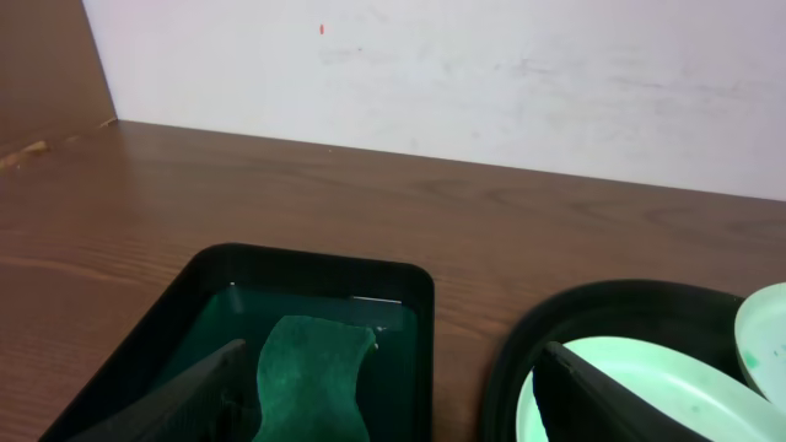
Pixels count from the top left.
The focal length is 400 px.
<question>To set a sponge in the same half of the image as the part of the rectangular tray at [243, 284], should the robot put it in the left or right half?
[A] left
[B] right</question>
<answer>A</answer>
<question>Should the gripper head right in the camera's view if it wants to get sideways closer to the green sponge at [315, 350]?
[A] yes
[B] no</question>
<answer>B</answer>
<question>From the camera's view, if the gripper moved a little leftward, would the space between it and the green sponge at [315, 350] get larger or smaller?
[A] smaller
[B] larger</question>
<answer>A</answer>
